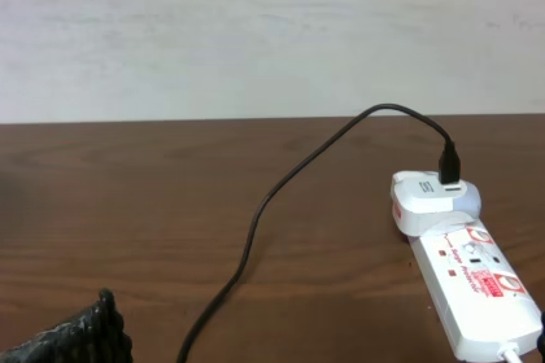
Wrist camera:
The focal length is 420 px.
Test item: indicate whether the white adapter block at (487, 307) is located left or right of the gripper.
Right
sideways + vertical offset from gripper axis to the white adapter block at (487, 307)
0.105 metres to the right and 0.117 metres down
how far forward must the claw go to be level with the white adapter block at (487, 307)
0.145 metres
